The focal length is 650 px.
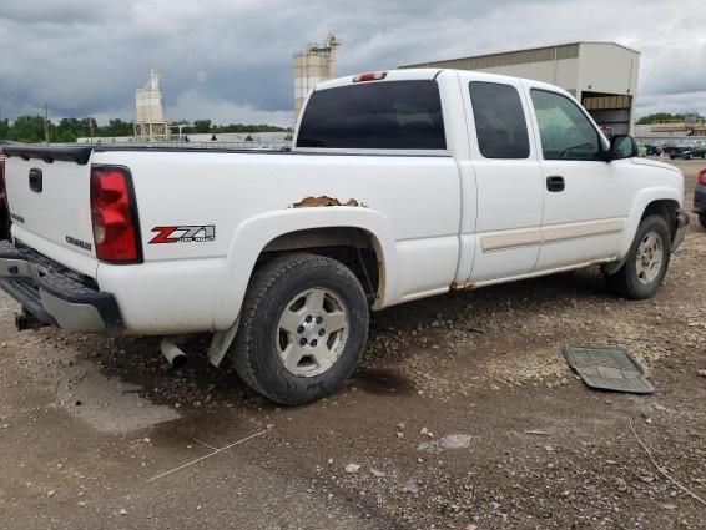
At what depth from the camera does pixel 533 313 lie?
227 inches

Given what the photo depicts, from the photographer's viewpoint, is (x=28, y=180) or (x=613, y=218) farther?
(x=613, y=218)

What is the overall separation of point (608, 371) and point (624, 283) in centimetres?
196

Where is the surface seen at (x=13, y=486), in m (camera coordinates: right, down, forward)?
(-1.54, 1.01, 2.98)

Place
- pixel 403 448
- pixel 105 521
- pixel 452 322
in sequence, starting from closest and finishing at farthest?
pixel 105 521
pixel 403 448
pixel 452 322

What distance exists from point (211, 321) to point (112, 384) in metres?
1.21

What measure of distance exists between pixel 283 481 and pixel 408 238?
169cm

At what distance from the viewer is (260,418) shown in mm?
3667

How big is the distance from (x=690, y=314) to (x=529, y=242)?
2059 mm

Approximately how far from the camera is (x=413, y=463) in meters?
3.18

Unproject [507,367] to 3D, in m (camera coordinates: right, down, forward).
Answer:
(1.06, 0.70, 4.50)

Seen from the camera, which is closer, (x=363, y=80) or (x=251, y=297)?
(x=251, y=297)

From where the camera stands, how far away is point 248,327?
346cm

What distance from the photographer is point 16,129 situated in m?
34.5

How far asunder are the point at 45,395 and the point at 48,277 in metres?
0.99

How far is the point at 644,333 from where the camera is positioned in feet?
17.4

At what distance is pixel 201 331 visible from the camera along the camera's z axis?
3.34 m

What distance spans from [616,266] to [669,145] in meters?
58.0

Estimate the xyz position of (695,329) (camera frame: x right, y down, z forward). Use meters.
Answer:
(2.83, 0.54, 5.40)

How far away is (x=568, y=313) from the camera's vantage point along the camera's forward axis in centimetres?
580

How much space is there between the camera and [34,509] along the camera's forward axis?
2.80 meters

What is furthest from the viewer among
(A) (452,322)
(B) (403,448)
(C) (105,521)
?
(A) (452,322)

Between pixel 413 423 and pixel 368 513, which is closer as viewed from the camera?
pixel 368 513
